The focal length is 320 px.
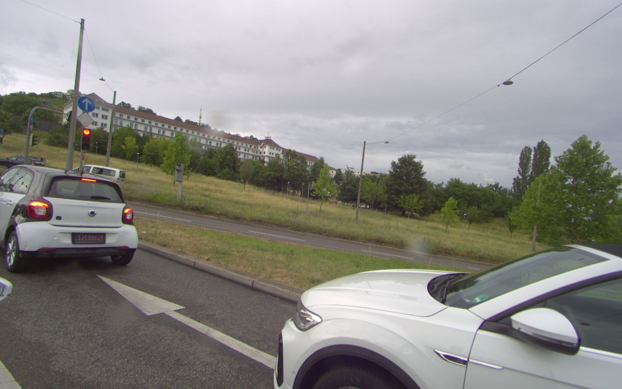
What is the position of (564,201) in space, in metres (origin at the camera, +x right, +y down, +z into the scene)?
(19.91, -0.14, 25.27)

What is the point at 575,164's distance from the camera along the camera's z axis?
25.9m

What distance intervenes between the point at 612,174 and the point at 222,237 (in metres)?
31.8

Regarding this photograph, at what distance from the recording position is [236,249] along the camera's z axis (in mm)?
8733

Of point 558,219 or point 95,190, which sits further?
point 558,219

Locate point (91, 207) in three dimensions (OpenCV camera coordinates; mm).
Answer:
(-3452, 65, 5006)

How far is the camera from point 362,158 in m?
42.7

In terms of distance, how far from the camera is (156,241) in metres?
7.99

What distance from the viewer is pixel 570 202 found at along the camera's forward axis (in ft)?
84.6

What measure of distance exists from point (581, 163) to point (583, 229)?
198 inches

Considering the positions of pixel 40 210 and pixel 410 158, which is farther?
pixel 410 158

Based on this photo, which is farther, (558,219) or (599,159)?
(558,219)

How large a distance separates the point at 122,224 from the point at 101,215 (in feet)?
1.24

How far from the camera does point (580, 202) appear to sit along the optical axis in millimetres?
25308

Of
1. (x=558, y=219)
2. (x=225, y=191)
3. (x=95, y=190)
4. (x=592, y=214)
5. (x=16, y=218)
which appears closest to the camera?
(x=16, y=218)

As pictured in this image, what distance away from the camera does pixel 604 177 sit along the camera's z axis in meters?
25.8

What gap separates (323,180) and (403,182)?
113 ft

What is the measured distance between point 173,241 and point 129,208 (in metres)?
3.25

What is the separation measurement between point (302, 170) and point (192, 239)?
70846 mm

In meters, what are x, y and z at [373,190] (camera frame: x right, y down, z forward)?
(12.95, -2.70, 68.14)

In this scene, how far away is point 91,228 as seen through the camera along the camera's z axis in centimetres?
504

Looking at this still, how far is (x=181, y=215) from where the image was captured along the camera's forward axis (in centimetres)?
1901

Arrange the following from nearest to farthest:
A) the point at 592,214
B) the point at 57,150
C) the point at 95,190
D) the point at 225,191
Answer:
the point at 95,190 < the point at 592,214 < the point at 225,191 < the point at 57,150
